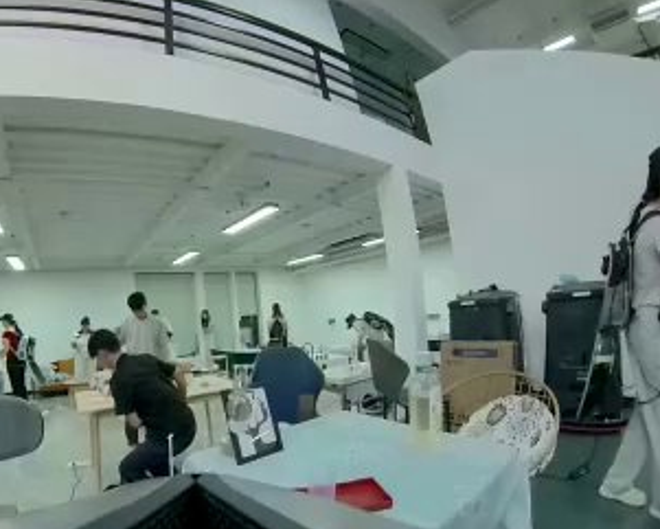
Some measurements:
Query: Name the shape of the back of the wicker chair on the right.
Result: rounded
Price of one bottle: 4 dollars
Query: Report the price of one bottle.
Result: One bottle costs 4 dollars.
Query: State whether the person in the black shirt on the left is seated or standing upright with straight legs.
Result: seated, leaning forward
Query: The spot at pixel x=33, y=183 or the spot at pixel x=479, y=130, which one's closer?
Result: The spot at pixel x=33, y=183.
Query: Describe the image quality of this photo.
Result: The photo is brightly lit but soft and low in detail, with wide-angle distortion.
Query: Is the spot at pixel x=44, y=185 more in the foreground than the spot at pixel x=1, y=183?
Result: No.
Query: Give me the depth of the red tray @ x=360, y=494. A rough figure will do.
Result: 2ft.
